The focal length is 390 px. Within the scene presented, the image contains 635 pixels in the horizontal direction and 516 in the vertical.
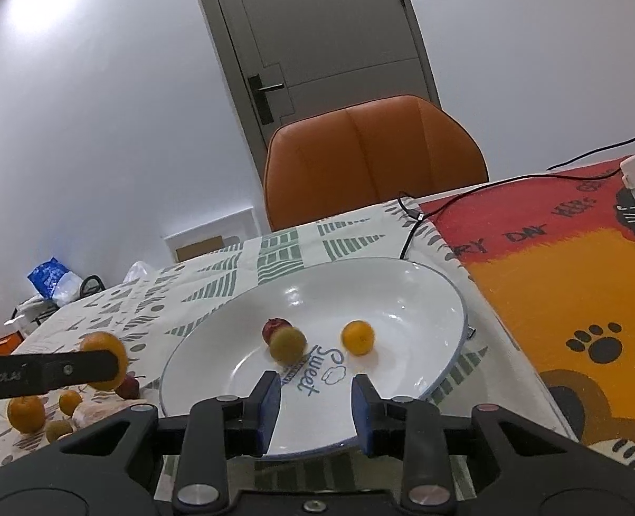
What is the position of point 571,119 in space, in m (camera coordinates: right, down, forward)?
(0.613, -0.349, 0.771)

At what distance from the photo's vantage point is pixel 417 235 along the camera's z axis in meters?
0.42

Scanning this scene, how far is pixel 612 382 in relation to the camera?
17.4 centimetres

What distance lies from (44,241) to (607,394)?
7.615ft

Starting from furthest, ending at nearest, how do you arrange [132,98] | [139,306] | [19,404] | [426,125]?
[132,98]
[426,125]
[139,306]
[19,404]

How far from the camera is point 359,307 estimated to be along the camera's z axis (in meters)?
0.31

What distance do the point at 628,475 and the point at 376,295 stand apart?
255 mm

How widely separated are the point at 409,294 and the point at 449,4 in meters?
1.34

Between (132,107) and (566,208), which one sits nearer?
(566,208)

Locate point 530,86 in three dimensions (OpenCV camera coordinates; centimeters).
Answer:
(58.1, -48.3, 89.7)

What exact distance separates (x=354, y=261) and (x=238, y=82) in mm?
1528

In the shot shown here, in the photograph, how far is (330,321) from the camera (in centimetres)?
31.0

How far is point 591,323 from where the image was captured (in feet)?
0.74

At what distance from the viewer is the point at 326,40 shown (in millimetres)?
1536

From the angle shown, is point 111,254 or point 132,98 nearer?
point 132,98

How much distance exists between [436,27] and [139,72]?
1301mm

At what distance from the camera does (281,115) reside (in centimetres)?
164.9

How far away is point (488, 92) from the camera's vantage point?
116.3 centimetres

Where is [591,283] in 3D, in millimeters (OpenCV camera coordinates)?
(223, 17, 264)

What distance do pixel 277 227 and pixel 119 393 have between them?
19.90 inches

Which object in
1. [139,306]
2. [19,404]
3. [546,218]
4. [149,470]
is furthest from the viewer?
[139,306]

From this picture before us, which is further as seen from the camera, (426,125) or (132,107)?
(132,107)

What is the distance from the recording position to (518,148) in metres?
1.10
